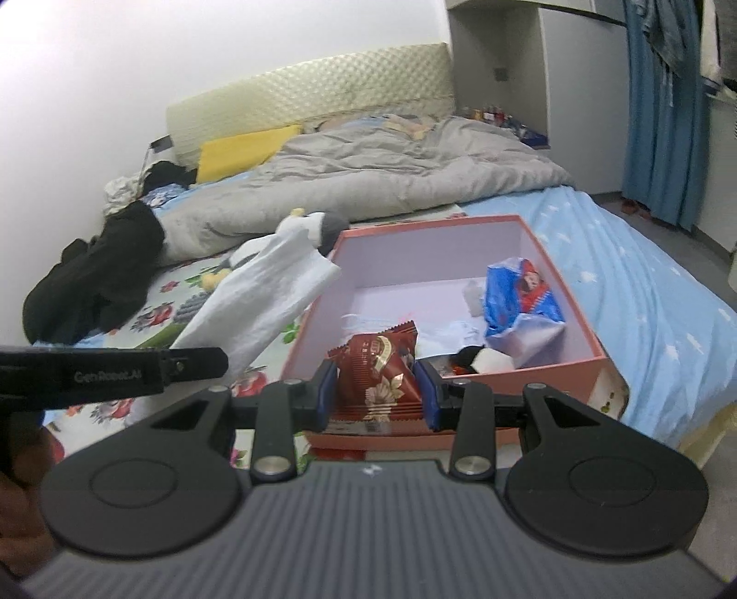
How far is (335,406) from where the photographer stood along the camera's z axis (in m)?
0.142

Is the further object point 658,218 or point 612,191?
point 612,191

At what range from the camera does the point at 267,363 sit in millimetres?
503

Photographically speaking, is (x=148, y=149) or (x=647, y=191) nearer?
(x=647, y=191)

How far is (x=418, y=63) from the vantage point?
171.2 cm

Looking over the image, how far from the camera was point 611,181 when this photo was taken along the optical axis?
71.83 inches

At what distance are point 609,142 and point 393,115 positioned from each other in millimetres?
1480

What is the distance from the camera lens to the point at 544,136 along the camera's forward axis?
1664 millimetres

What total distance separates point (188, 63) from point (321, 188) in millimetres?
1737

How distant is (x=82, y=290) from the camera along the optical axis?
24.27 inches

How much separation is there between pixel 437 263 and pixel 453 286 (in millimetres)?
48

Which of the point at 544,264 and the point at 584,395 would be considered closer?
the point at 584,395

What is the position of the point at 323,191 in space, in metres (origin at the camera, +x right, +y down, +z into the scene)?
(-0.125, -0.243, 0.836)

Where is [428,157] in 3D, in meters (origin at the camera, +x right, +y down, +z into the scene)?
(0.178, -0.418, 1.035)

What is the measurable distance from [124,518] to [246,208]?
0.892 meters

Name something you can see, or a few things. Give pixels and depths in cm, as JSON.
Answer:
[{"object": "pink box", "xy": [525, 374], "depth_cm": 26.3}, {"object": "towel", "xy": [267, 295], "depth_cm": 22.8}, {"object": "blue packet", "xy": [519, 295], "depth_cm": 43.2}, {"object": "red snack packet", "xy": [381, 368], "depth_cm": 14.5}]

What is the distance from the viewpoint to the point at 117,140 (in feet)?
5.686

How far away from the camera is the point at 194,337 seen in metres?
0.187
